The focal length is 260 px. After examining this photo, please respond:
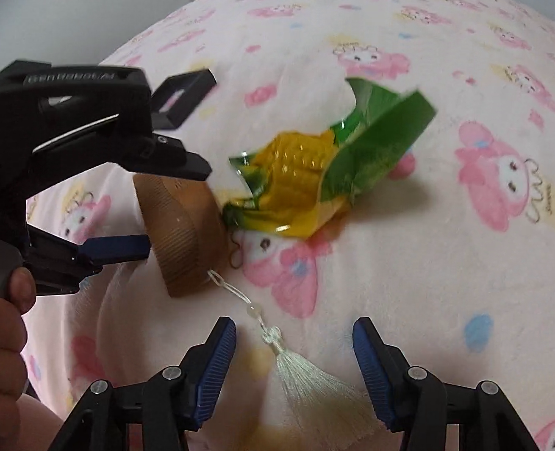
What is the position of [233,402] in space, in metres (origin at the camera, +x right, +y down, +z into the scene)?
(-0.023, 0.084, 0.103)

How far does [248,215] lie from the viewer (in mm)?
145

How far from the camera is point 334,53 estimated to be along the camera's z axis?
21.3 centimetres

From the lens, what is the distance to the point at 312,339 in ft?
0.36

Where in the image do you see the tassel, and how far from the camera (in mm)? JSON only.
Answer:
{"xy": [318, 392], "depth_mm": 98}

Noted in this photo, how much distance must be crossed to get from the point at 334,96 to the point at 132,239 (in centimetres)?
17.4

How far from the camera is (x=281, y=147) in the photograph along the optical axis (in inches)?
5.30

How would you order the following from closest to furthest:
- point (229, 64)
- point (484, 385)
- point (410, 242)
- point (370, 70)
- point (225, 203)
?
1. point (484, 385)
2. point (410, 242)
3. point (225, 203)
4. point (370, 70)
5. point (229, 64)

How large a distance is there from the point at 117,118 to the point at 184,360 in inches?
3.46

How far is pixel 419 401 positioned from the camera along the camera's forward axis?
0.05m

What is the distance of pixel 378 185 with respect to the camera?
13.8 centimetres

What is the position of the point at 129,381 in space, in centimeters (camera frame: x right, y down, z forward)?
(-9.3, 9.1, 11.9)

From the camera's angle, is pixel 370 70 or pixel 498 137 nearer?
pixel 498 137

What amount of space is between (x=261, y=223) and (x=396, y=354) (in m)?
0.10

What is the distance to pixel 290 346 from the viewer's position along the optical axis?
4.40 inches

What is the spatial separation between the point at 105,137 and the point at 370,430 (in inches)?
6.24

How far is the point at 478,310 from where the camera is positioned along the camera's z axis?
3.65 inches

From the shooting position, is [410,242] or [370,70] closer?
[410,242]
